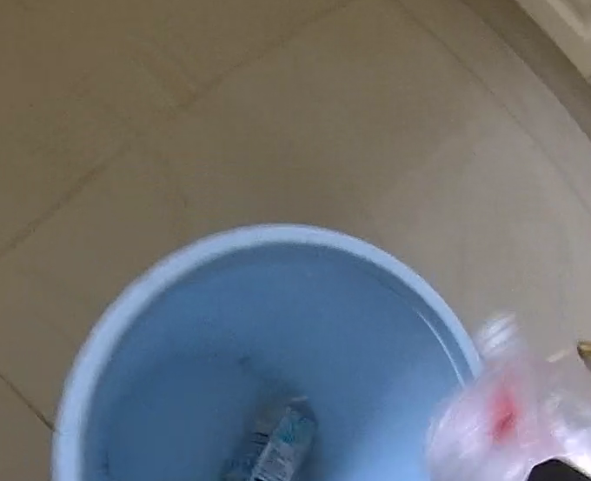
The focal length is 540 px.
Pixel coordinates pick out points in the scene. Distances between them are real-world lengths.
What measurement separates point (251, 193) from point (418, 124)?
246 millimetres

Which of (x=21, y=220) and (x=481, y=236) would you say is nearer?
(x=21, y=220)

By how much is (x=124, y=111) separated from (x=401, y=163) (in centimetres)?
30.8

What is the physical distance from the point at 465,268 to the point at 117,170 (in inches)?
15.28

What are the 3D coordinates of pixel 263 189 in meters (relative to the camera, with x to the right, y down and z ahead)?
(-0.031, -0.052, 0.571)

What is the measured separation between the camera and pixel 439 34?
0.76 meters

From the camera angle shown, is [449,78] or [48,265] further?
[449,78]

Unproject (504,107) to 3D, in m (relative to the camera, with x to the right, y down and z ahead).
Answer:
(0.298, -0.202, 0.755)

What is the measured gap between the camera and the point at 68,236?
0.49 metres

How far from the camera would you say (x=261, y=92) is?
616mm

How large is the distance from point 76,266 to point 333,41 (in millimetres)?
419

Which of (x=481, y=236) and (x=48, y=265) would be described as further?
(x=481, y=236)

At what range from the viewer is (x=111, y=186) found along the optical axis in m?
0.52

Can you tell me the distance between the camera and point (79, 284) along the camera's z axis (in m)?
0.48

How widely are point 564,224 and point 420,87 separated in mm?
264

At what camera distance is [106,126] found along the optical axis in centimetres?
54.0

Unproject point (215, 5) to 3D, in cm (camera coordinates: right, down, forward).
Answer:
(-8.3, -29.0, 64.0)

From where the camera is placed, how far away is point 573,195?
2.467 ft

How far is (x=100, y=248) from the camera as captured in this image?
493 millimetres

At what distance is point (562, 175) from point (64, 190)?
0.66m

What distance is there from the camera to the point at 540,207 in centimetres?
71.3
